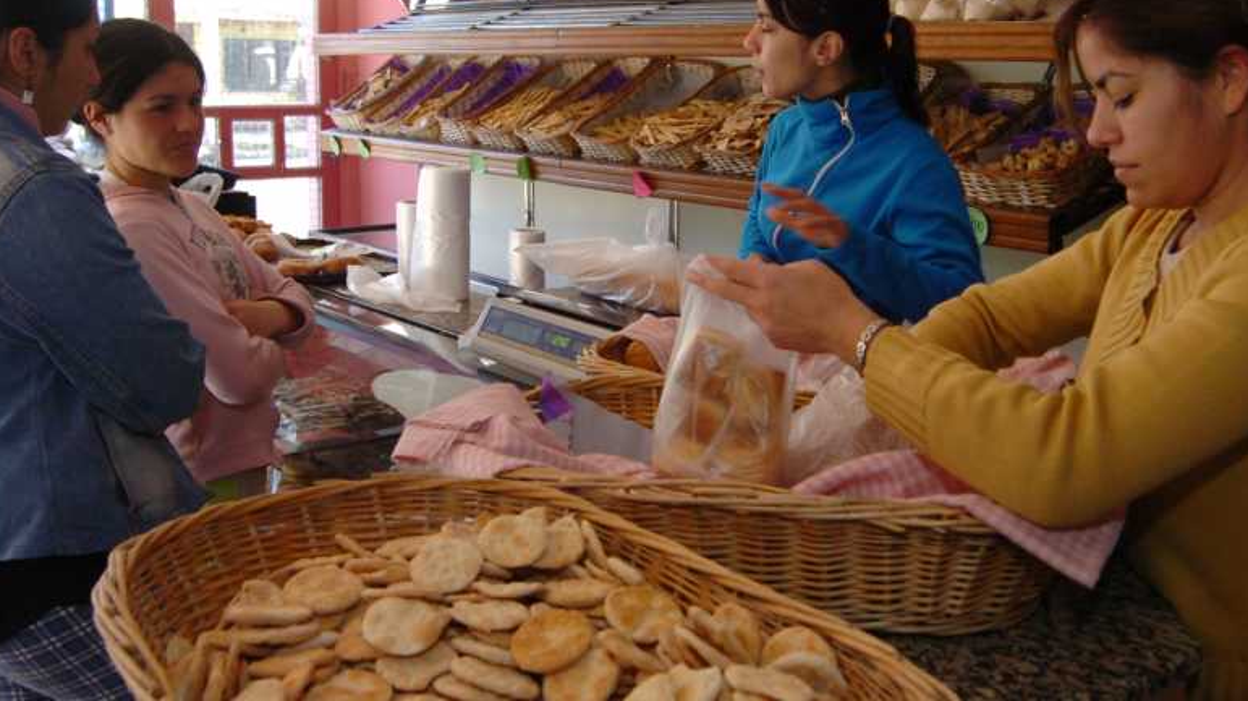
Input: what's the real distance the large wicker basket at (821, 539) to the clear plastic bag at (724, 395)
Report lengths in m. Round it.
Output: 0.2 m
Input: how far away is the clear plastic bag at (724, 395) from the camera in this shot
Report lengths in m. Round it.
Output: 1.8 m
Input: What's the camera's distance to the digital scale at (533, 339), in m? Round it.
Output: 3.0 m
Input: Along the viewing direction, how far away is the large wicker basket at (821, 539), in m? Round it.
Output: 1.7 m
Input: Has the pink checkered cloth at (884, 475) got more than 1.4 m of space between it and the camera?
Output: yes
